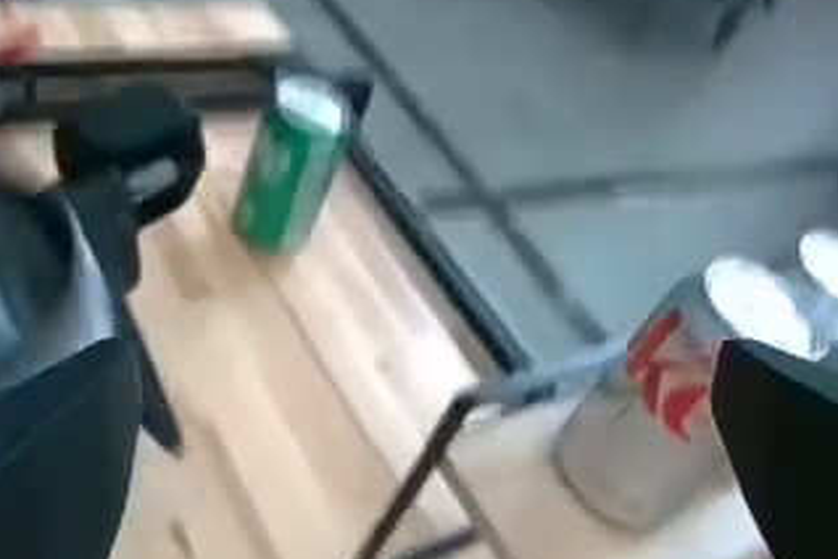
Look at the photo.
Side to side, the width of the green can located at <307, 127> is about 0.060m.
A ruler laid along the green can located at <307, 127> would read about 0.136m.
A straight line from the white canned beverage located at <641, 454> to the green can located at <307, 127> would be 0.323m long.
